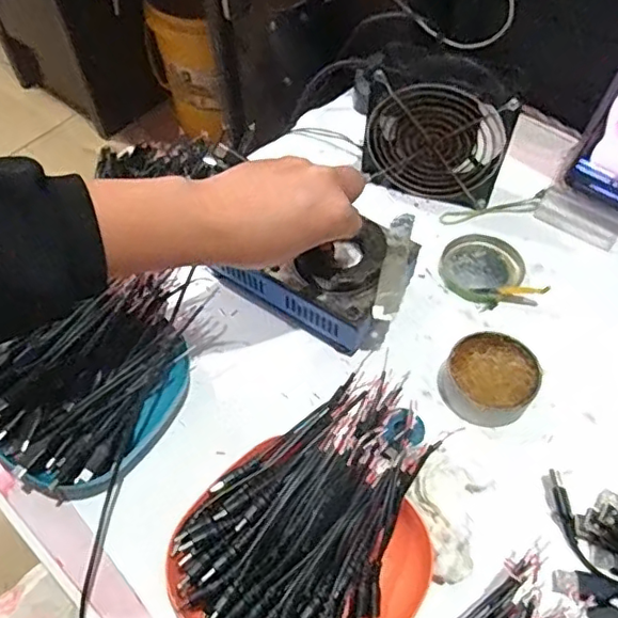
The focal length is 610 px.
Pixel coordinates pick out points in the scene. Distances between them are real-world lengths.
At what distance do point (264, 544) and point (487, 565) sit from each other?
138 millimetres

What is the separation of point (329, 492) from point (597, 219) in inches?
13.49

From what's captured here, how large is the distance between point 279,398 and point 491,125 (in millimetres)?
277

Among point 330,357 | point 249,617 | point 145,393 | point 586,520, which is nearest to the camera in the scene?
point 249,617

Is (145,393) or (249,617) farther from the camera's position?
(145,393)

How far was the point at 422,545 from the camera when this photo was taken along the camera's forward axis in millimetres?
364

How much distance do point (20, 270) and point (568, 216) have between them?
446 millimetres

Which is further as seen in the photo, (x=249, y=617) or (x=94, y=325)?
(x=94, y=325)

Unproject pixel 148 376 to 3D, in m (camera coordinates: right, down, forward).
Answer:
(-0.113, 0.048, 0.424)

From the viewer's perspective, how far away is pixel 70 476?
379 millimetres

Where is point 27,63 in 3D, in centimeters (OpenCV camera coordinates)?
(-67.3, -58.5, 144.3)

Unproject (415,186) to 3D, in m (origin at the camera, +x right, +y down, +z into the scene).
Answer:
(0.096, -0.111, 0.555)

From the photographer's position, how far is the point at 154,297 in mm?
441

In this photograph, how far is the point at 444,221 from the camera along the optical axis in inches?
21.45

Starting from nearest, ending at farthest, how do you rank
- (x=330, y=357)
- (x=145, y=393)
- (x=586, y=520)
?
1. (x=586, y=520)
2. (x=145, y=393)
3. (x=330, y=357)

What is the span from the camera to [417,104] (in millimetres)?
492

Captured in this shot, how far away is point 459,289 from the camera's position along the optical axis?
50.2 cm

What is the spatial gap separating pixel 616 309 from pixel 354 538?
0.950ft

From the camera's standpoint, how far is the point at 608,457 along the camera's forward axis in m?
0.419

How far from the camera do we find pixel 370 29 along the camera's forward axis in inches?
24.34

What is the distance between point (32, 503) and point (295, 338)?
0.219 metres

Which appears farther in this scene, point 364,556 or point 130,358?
point 130,358

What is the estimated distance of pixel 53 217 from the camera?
318 mm
